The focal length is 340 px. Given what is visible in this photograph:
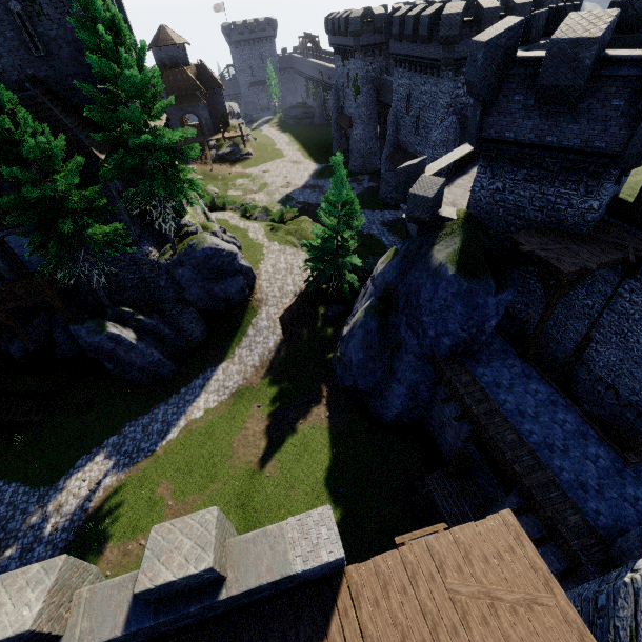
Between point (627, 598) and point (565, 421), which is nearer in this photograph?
point (627, 598)

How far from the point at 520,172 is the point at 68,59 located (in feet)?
78.0

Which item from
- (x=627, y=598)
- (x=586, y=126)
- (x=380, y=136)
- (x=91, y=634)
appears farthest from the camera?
(x=380, y=136)

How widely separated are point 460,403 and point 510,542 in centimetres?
818

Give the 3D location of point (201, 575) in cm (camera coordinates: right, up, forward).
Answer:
(-210, -447, 584)

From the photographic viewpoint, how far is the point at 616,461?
40.0 feet

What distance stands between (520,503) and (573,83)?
14.4 meters

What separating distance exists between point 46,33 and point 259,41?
254 feet

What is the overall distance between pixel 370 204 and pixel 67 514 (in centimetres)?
3961

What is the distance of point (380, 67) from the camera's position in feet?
141

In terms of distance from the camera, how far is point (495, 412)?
1400 centimetres

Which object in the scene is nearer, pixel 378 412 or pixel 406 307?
pixel 406 307

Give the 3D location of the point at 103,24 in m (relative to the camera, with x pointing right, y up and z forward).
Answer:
(-9.09, 12.38, 14.04)

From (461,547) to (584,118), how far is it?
13756 millimetres

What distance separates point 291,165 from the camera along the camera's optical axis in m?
53.4

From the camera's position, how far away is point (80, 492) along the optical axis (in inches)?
751

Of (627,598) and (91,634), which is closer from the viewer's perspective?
(91,634)

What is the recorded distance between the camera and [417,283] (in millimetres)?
17478

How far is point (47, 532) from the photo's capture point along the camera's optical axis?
17642mm

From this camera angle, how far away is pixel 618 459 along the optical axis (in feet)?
40.2

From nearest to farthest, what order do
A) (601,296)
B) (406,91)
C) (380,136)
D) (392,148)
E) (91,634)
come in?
(91,634) < (601,296) < (406,91) < (392,148) < (380,136)

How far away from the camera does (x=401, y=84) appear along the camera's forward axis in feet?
111

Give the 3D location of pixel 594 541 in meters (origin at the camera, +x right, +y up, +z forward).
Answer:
(8.42, -6.80, 10.47)
